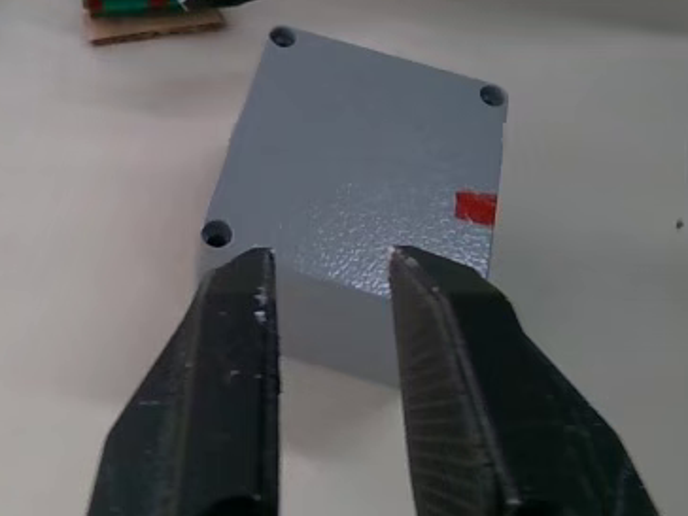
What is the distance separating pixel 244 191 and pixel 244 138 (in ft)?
0.05

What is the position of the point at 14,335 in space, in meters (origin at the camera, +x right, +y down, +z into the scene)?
(-0.096, 0.023, 0.210)

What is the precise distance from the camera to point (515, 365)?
73 millimetres

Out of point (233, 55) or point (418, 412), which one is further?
point (233, 55)

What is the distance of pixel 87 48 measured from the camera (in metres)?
0.26

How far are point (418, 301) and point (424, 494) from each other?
0.02 m

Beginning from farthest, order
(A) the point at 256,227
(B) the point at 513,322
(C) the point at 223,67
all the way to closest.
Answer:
(C) the point at 223,67 → (A) the point at 256,227 → (B) the point at 513,322

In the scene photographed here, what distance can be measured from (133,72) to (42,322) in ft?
0.33

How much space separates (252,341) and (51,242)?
17.4 centimetres

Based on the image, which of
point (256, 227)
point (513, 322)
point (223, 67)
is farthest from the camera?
point (223, 67)

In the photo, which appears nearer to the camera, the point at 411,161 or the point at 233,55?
the point at 411,161

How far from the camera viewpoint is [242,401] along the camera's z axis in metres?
0.07

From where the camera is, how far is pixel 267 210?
0.18m

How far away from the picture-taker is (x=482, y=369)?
2.83 inches

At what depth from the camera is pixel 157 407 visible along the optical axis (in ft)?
0.22

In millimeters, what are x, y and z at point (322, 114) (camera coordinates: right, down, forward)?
(-6, -39, 201)

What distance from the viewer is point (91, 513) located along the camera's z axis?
60 mm

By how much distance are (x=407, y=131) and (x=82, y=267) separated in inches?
4.20

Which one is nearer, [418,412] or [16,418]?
[418,412]

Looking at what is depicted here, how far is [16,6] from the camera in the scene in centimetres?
26.5

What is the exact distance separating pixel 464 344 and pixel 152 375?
0.100 feet

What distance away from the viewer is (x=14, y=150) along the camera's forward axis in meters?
0.24

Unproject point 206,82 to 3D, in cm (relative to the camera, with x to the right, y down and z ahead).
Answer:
(-5.0, -6.4, 26.5)
